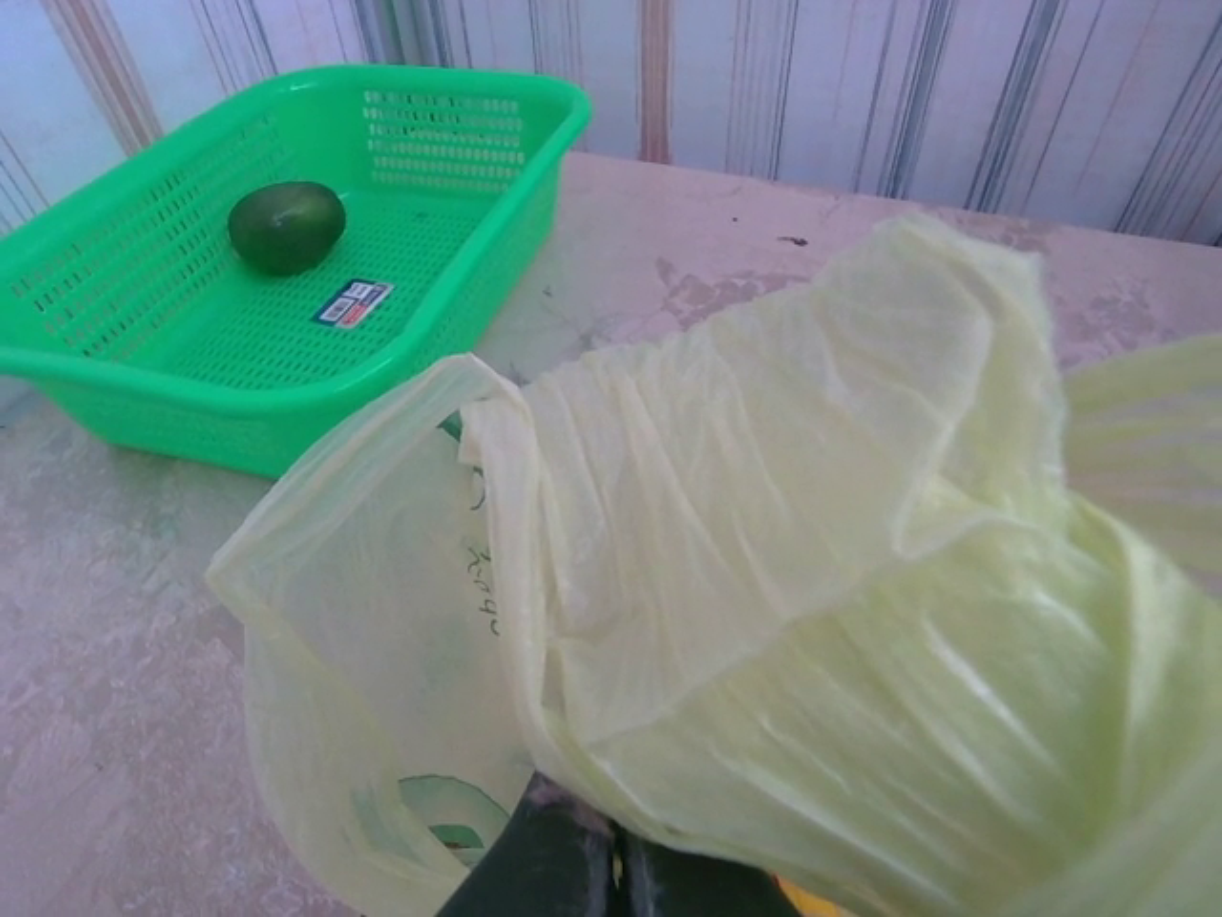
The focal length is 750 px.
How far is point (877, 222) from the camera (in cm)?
57.7
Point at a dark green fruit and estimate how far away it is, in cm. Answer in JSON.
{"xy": [287, 224], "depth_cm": 50.7}
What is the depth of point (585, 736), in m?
0.071
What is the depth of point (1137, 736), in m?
0.069
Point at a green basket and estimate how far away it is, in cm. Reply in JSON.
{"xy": [176, 352], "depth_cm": 48.3}
